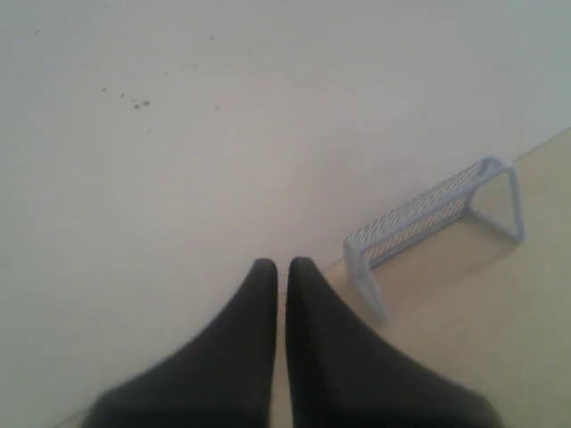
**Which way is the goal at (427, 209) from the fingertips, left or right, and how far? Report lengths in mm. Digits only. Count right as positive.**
+151

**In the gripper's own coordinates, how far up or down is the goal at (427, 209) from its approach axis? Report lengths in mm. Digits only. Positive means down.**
+108

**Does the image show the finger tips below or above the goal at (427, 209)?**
Below

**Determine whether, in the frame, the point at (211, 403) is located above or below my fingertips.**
Below

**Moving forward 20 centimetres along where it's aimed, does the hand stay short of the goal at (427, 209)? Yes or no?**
Yes

